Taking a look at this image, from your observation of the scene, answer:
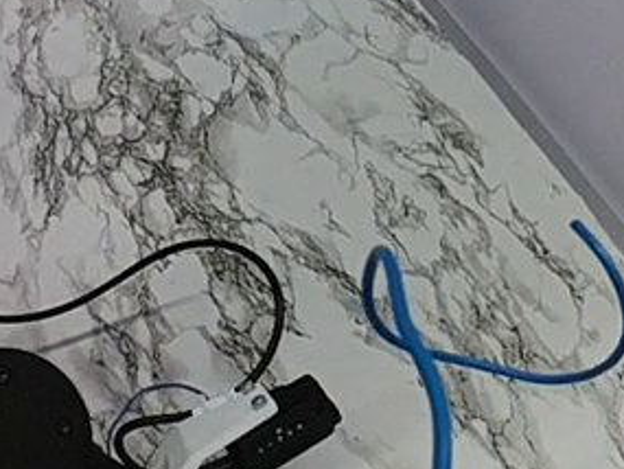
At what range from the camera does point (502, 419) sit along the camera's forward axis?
49.6 centimetres

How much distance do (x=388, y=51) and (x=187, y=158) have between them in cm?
22.9

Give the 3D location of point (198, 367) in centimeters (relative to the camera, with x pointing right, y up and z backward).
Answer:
(-7.4, -8.6, -48.3)

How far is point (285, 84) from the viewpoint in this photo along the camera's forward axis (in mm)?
635

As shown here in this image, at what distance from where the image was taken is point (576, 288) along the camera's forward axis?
0.567m

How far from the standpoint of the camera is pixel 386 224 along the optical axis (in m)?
0.572

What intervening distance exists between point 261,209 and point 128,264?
108 millimetres

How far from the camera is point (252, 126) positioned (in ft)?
1.971

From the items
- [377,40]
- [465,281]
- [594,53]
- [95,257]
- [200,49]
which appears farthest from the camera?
[377,40]

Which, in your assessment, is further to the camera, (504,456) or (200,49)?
(200,49)

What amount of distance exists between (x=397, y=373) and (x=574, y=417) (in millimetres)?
132

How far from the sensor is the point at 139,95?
0.599m

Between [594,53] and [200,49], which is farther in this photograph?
[200,49]

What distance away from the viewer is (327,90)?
2.090 ft

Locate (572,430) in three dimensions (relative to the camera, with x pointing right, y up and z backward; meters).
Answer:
(0.178, -0.141, -0.498)

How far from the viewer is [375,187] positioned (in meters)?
0.589

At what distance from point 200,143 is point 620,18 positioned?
35.1cm

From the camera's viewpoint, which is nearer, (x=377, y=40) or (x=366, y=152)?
(x=366, y=152)

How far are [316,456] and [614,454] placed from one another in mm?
210

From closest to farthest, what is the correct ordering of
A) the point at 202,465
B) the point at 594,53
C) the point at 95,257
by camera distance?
the point at 202,465, the point at 95,257, the point at 594,53

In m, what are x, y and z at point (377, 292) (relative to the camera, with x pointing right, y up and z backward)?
(0.046, -0.041, -0.538)

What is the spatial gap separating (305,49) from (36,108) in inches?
9.59

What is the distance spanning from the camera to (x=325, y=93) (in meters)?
0.638
